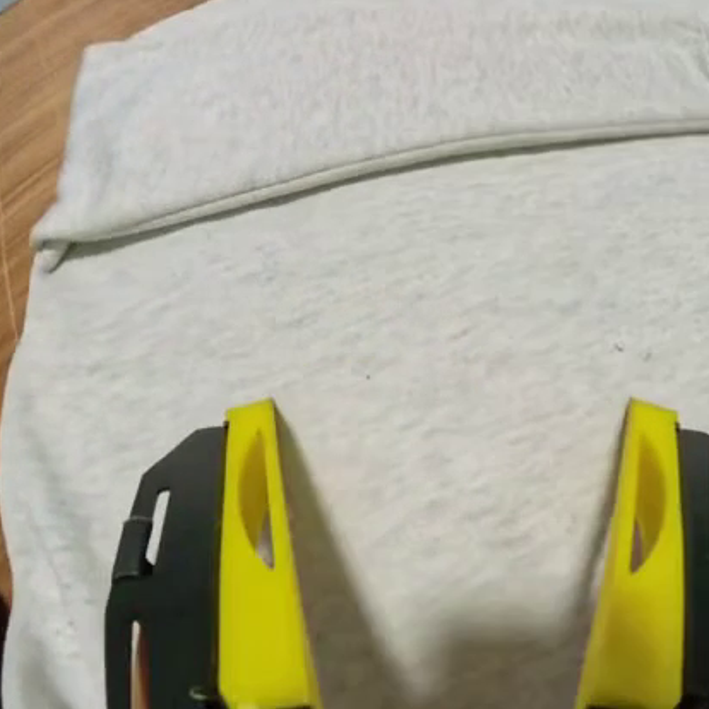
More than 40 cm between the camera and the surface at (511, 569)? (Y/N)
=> N
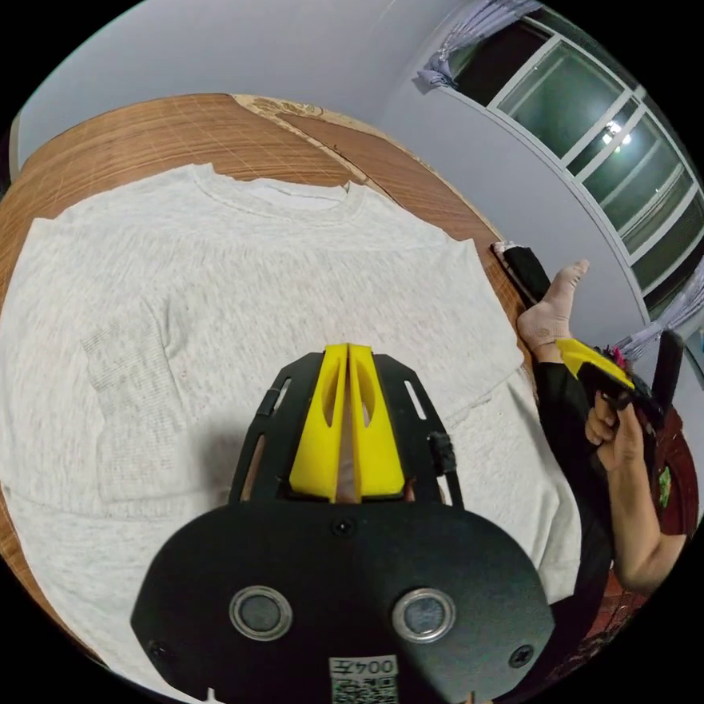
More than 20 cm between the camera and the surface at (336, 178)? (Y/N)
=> Y
